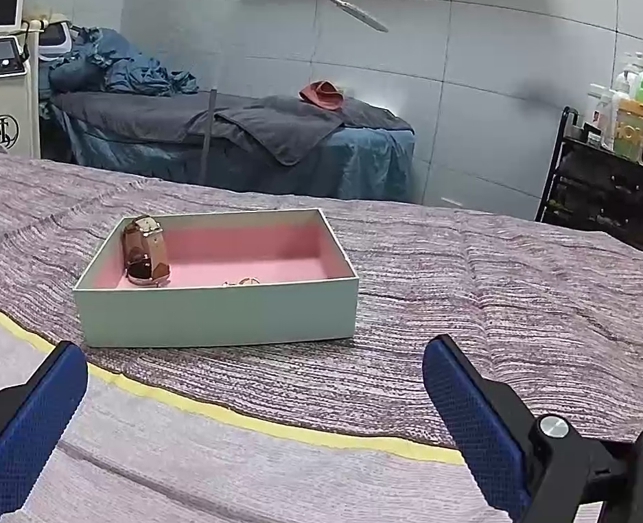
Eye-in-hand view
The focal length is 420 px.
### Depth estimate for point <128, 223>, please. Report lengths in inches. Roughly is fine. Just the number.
15

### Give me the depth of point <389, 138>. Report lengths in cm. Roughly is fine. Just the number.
116

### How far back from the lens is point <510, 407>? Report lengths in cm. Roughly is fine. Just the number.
8

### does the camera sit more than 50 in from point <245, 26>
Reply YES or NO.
YES

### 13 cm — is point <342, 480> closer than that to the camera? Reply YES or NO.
NO

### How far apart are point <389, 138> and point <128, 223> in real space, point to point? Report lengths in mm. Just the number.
920

